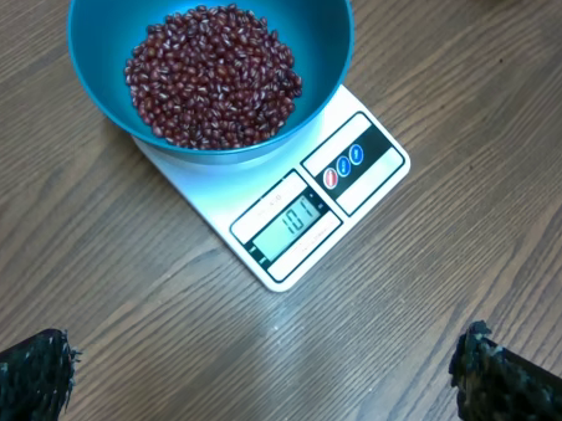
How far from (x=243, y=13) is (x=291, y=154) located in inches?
4.49

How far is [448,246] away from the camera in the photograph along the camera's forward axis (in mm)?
323

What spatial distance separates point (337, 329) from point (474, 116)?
219 mm

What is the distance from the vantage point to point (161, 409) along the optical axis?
274 millimetres

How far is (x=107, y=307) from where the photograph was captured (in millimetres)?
286

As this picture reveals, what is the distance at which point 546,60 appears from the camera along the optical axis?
1.233 ft

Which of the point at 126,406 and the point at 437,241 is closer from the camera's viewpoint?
the point at 126,406

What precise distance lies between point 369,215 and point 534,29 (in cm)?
25.0

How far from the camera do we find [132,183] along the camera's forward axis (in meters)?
0.310

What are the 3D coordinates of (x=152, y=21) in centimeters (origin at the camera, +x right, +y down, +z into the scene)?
(-9.4, -13.9, 29.2)

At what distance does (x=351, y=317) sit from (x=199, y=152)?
0.559 feet

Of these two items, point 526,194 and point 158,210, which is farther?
point 526,194

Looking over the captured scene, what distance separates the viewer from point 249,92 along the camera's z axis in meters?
0.282

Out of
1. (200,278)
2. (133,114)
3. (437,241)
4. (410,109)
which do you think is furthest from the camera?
(410,109)

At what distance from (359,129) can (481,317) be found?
0.564 ft

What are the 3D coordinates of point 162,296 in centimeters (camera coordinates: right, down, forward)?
(-8.7, 6.3, 29.2)

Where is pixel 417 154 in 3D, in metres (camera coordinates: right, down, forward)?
(0.113, -0.047, 0.340)

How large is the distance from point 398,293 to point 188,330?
0.159 metres

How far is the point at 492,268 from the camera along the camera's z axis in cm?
32.2

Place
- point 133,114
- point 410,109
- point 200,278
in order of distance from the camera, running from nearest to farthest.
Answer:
point 133,114 → point 200,278 → point 410,109

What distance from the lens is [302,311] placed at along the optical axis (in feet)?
0.982

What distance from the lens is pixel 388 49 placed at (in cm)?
36.3

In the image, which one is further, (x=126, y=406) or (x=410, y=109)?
(x=410, y=109)
